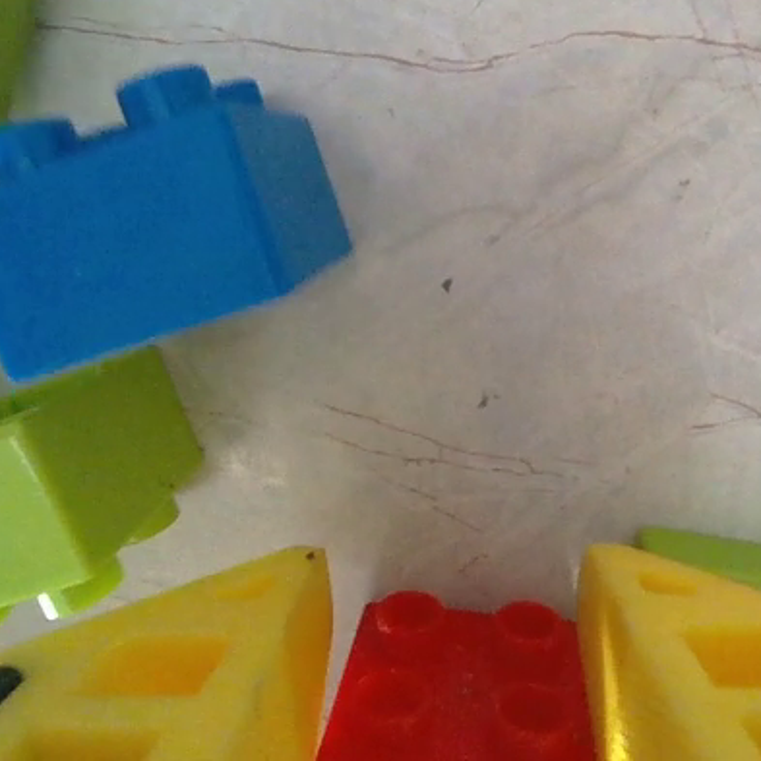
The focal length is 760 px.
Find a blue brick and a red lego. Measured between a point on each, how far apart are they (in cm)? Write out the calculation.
Blue brick: at (163, 223), depth ≈ 7.2 cm
Red lego: at (442, 684), depth ≈ 8.8 cm
Gap in the image plane ≈ 5.8 cm
Depth gap = 8.8 - 7.2 = 1.6 cm
Distance = sqrt(gap in the image plane^2 + depth gap^2) = sqrt(5.8^2 + 1.6^2) = 6.0 cm
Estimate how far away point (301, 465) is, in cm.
11.0
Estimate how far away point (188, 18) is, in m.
0.098
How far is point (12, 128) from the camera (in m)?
0.075
